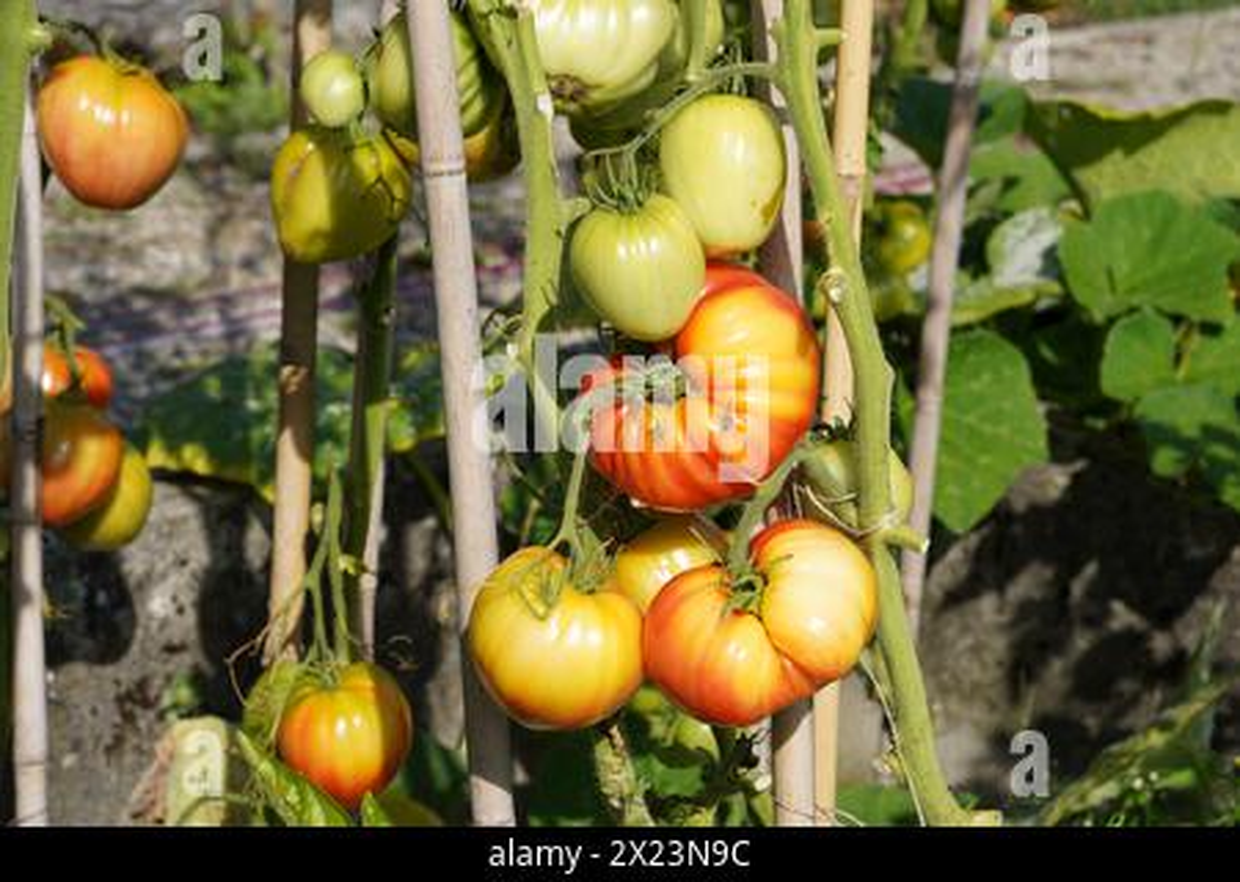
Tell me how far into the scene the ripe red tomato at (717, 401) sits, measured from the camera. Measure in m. 1.30 metres
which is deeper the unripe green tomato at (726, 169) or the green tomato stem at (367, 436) The green tomato stem
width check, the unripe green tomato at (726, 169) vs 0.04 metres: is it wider Yes
